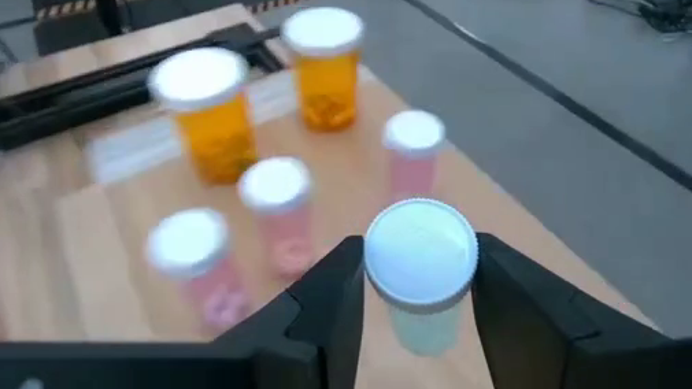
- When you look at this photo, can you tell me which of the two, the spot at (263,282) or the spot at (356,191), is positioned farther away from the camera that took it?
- the spot at (356,191)
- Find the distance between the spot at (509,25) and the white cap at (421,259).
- about 8.1 ft
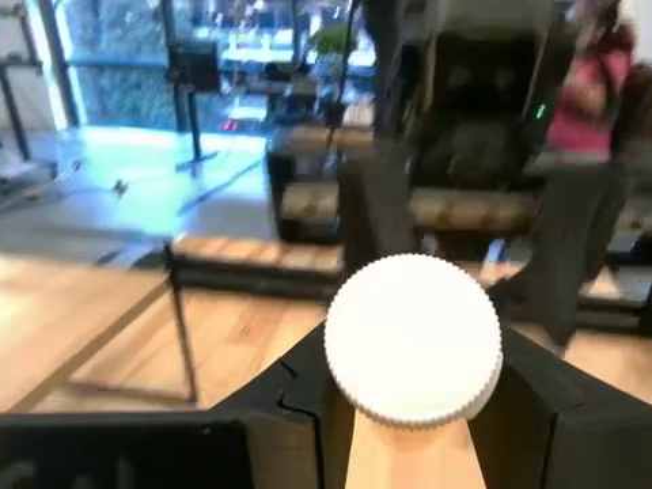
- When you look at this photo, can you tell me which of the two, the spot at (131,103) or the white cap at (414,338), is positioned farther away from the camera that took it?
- the spot at (131,103)
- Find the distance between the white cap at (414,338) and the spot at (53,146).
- about 15.5 ft
